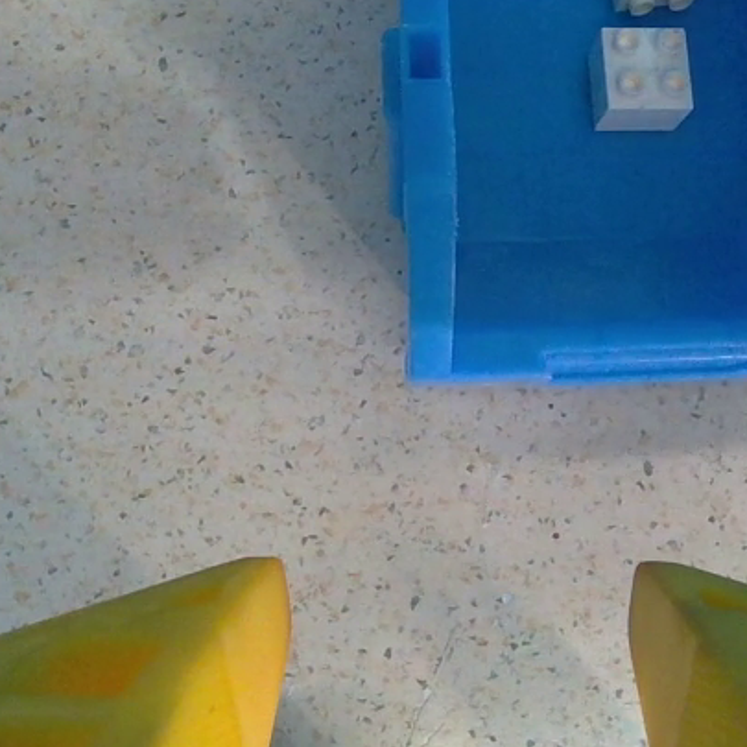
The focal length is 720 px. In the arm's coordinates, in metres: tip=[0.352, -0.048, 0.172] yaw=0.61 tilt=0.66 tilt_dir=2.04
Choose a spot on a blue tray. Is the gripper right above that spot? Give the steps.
Blue tray: at (426, 209)
Where the gripper would land: (411, 518)
Offset right in the picture ≈ -0.002 m
Offset up in the picture ≈ 0.072 m
Picture right, in the arm's axes = (cos(yaw), sin(yaw)) = (cos(0.61), sin(0.61)) = (0.820, 0.573)
Picture up, in the arm's axes = (-sin(yaw), cos(yaw)) = (-0.573, 0.820)
Move = offset right × picture right + offset up × picture up = -0.002 × (0.820, 0.573) + 0.072 × (-0.573, 0.820) = (-0.043, 0.058) m
New position = tip + move = (0.352, -0.048) + (-0.043, 0.058) = (0.309, 0.010) m
Distance to move = √((-0.043)² + 0.058²) = 0.072 m
Lined up (within 0.02 m)? 0.072 ≥ 0.02, so no
